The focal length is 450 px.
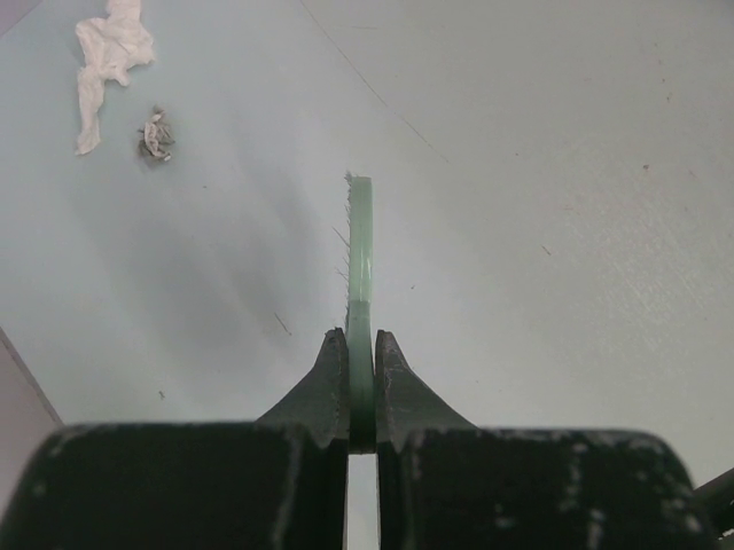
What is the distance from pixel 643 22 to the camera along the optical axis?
0.36 metres

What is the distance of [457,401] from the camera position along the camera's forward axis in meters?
0.40

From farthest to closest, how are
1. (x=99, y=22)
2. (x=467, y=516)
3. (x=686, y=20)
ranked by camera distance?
(x=99, y=22) → (x=686, y=20) → (x=467, y=516)

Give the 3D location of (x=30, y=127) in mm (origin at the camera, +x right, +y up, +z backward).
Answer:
(-329, 146, -428)

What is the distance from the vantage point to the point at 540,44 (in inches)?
14.68

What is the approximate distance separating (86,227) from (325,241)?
235 mm

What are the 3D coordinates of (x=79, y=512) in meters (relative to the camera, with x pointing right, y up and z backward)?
(-0.026, -0.021, -0.039)

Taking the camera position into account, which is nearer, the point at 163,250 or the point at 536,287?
the point at 536,287

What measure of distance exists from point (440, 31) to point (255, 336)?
315 millimetres

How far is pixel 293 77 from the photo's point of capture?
1.306 ft

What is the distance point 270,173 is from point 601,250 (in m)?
0.30

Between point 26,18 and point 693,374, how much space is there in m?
0.68

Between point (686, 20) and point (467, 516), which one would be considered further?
point (686, 20)

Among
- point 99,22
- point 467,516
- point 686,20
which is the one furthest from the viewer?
point 99,22

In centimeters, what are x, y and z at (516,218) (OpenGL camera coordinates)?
(12.5, 5.2, -38.2)

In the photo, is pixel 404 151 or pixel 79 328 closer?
pixel 404 151

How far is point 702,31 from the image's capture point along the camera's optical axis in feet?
1.18

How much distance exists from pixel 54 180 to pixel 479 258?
0.41m

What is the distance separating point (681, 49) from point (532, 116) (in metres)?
0.13

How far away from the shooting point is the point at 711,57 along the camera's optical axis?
35.8 cm

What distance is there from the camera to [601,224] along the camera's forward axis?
375mm

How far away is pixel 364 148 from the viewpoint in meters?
0.39

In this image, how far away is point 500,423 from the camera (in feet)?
1.29
